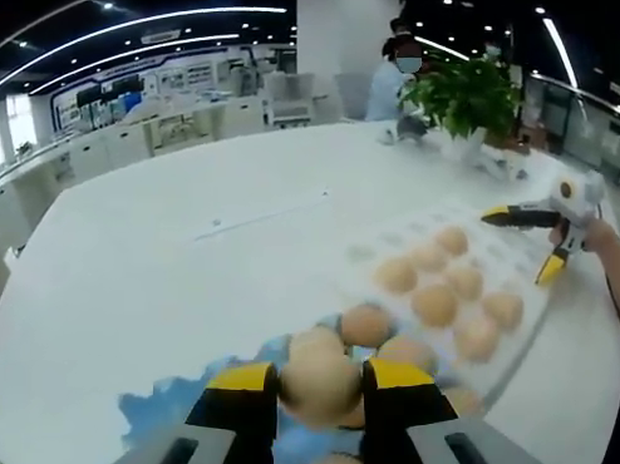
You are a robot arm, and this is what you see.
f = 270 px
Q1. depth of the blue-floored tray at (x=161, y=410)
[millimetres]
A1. 138 millimetres

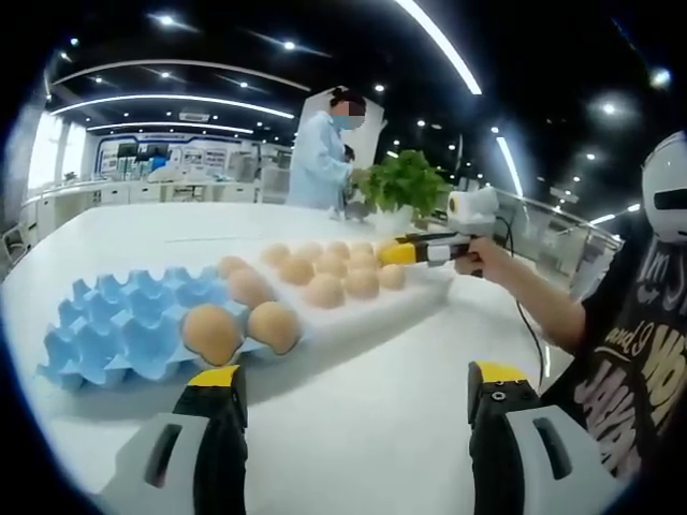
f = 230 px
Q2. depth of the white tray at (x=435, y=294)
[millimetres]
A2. 315 millimetres

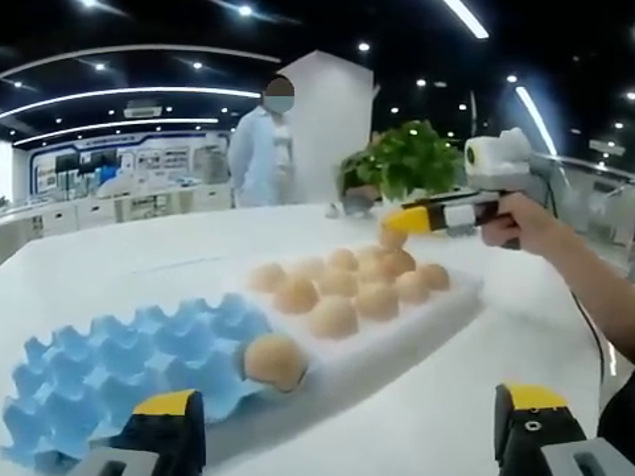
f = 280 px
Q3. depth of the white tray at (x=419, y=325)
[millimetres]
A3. 227 millimetres

